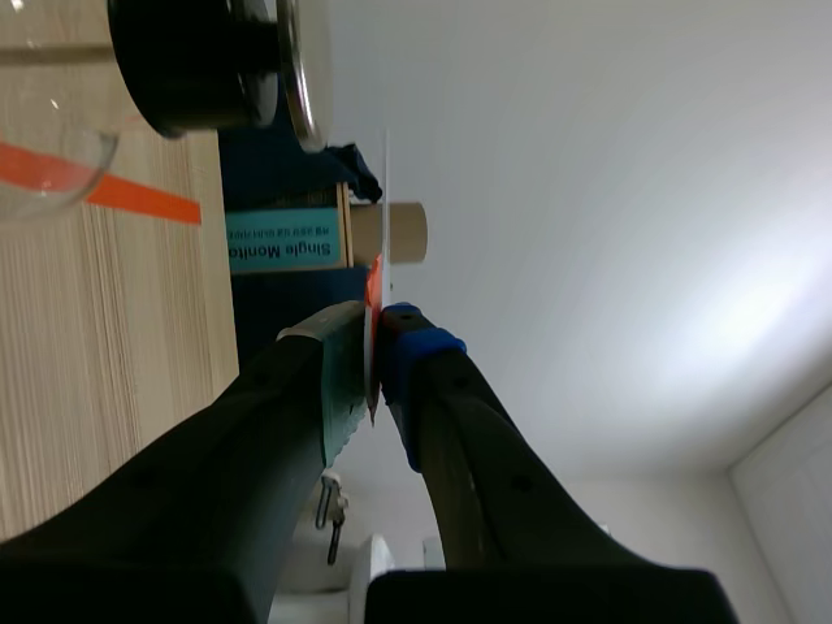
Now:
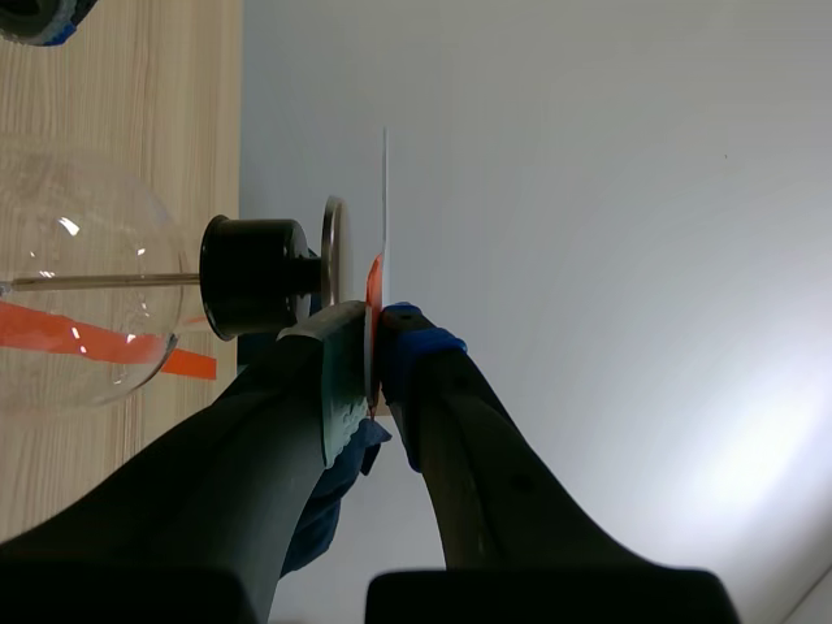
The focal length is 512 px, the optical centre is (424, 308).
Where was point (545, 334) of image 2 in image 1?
[553, 178]
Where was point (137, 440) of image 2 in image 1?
[117, 286]
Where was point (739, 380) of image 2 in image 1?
[750, 225]
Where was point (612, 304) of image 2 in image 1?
[627, 144]
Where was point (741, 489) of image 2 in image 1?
[735, 333]
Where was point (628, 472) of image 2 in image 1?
[627, 318]
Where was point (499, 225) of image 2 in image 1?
[508, 52]
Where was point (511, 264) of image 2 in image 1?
[519, 99]
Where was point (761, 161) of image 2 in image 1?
out of view
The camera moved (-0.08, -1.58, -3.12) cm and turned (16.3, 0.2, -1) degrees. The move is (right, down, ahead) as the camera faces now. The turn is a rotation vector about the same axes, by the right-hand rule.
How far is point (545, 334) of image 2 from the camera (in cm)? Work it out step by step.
In image 1: (553, 178)
Lens distortion: small
With the camera's turn undone = (553, 178) rotated by (-16.3, -0.2, 1) degrees = (548, 329)
Parallax in y = 329 − 334 = -5 px, too small to triangulate
Depth by eye ≈ 115.5 cm
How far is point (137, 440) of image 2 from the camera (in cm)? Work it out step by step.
In image 1: (117, 286)
Lens distortion: small
With the camera's turn undone = (117, 286) rotated by (-16.3, -0.2, 1) degrees = (105, 429)
Parallax in x = 105 − 137 = -32 px
Pixels from centre = 105 − 424 = -319 px
Depth = (focal length × move right − pixels from centre × move ahead) ÷ parallax = (512 × (-0.08) − (-319) × (-3.12)) ÷ (-32) = (-40.96 − 995.28) ÷ (-32) = -1036.24 ÷ (-32) = 32.4 cm
